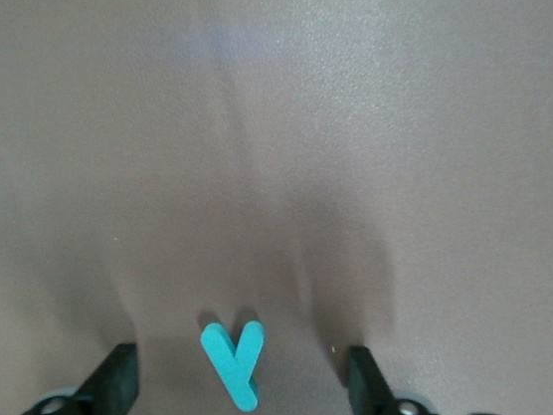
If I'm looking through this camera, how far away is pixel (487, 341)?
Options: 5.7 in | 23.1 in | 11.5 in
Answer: 5.7 in
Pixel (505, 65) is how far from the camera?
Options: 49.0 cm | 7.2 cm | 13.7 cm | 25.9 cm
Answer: 13.7 cm
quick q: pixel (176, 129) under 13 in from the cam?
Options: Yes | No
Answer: Yes
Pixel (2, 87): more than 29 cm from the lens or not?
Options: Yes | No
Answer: No
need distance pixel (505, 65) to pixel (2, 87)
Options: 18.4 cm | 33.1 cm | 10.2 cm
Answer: 18.4 cm
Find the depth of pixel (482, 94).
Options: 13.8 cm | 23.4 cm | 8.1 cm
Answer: 13.8 cm
